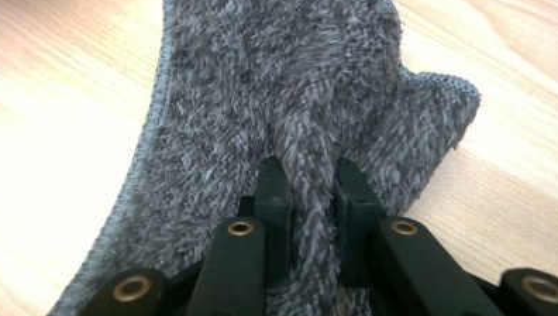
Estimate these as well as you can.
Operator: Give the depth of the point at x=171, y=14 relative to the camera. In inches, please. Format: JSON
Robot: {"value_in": 4.5}
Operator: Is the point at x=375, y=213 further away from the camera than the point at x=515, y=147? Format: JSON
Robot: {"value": false}
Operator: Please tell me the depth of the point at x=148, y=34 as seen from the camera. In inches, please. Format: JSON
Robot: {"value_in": 5.2}
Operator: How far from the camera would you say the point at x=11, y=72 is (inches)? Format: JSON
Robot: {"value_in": 5.1}
